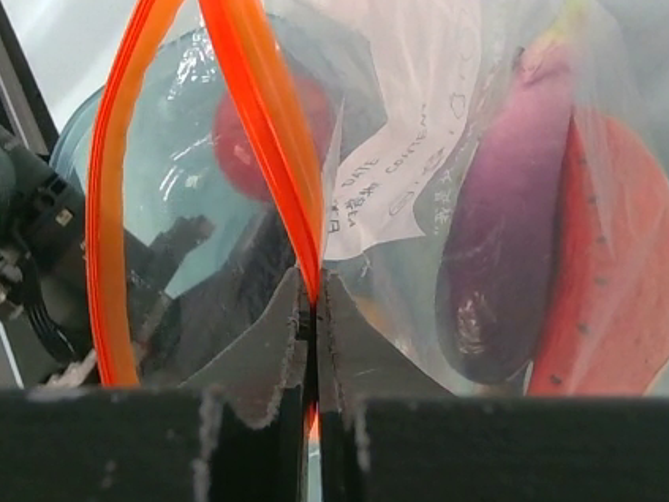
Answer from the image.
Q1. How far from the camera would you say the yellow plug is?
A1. No yellow plug in this image

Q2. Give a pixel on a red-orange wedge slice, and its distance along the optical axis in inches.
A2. (x=622, y=270), 9.8 in

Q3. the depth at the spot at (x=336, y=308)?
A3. 4.5 in

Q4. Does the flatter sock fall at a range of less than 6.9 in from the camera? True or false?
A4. Not in this picture

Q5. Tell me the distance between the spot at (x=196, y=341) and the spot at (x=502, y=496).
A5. 8.5 in

